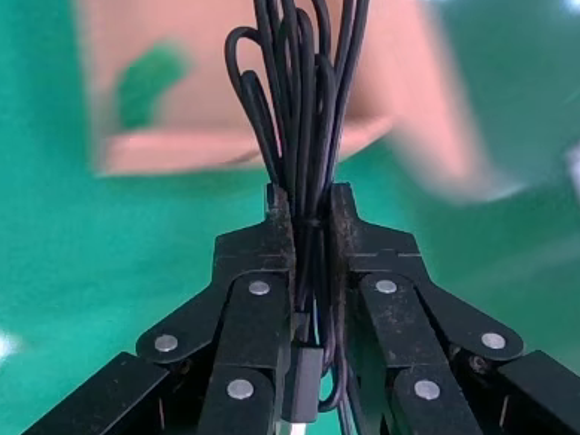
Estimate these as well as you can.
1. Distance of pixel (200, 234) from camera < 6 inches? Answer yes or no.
no
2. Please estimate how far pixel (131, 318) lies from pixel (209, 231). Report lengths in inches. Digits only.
2.8
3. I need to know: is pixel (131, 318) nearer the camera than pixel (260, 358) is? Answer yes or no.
no
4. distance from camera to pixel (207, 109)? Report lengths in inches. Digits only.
16.8
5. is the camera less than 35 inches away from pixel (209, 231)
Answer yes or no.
yes
